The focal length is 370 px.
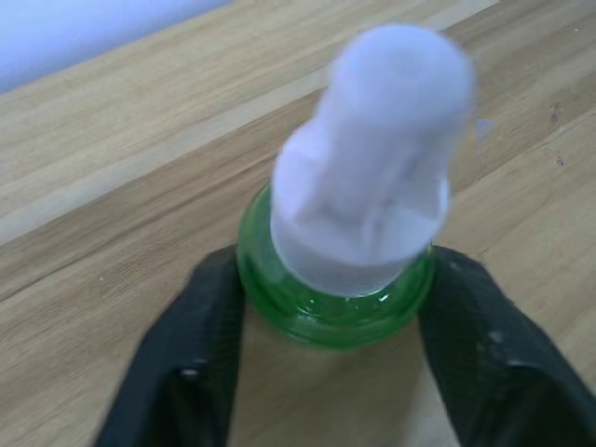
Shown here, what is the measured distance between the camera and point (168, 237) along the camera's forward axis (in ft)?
0.352

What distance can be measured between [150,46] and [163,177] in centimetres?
6.0

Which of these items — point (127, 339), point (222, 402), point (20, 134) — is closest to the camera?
point (222, 402)

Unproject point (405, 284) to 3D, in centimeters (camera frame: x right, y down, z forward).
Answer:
(2.2, 1.3, 7.5)

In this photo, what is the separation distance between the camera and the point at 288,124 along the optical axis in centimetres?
12.6

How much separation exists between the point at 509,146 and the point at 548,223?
0.096 feet

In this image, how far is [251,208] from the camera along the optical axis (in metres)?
0.082

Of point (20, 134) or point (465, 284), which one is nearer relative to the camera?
point (465, 284)

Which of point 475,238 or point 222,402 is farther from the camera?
point 475,238

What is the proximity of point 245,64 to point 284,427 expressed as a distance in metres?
0.120

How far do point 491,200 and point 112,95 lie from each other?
13.4cm

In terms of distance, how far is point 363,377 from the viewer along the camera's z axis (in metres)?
0.089

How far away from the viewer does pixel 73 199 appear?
0.112 meters

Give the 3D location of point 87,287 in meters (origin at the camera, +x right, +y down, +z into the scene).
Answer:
(-0.058, 0.018, 0.100)

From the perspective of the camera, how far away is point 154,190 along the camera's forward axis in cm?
11.4

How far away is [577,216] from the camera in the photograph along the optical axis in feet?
0.368

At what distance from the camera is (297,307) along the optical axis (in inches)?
2.85

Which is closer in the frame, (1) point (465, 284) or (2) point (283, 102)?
(1) point (465, 284)

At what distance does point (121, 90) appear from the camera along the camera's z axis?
131 mm

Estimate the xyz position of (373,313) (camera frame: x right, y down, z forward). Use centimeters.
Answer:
(1.5, 1.8, 7.3)

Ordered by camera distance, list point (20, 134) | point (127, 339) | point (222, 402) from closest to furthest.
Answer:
1. point (222, 402)
2. point (127, 339)
3. point (20, 134)

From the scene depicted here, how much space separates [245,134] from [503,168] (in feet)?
0.283

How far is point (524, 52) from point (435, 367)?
5.11 inches
